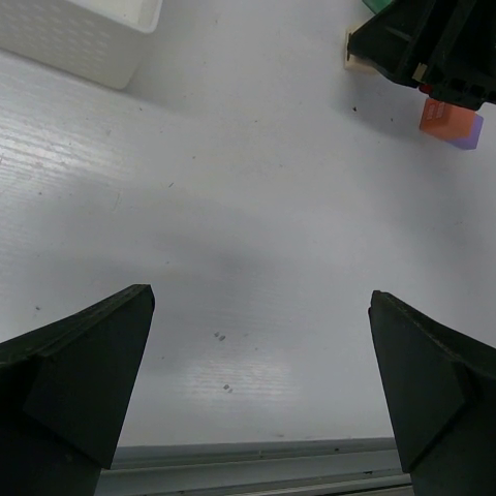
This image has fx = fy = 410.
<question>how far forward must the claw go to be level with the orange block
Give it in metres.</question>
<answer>0.208</answer>
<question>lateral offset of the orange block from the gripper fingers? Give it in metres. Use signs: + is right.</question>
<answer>+0.143</answer>
